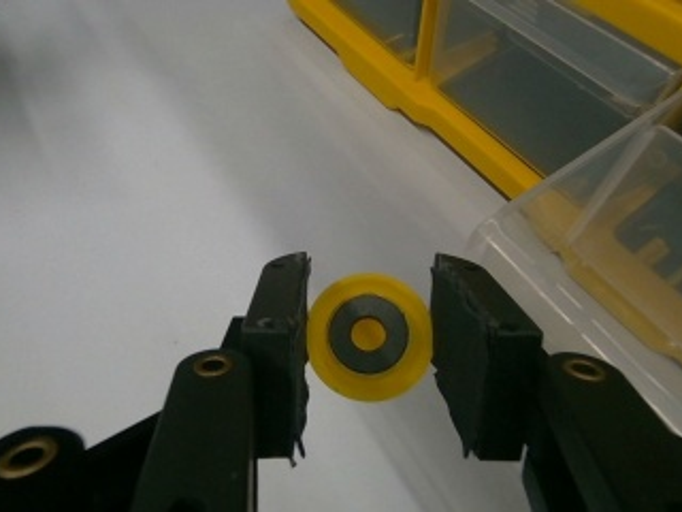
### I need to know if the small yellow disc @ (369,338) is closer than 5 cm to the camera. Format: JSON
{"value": false}

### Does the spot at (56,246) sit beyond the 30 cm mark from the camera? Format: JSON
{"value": false}

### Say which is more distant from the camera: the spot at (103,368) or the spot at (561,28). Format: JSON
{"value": "spot at (103,368)"}

